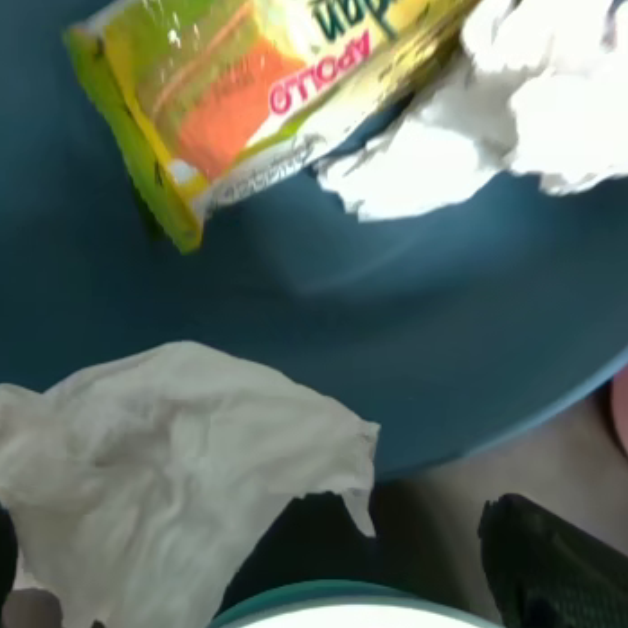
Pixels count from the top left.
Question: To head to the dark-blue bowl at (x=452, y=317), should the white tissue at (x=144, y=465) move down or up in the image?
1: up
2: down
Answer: 1

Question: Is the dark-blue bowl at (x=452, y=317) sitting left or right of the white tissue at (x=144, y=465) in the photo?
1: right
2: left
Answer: 1

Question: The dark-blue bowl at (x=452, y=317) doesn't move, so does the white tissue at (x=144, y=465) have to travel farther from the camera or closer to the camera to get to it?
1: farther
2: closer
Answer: 1

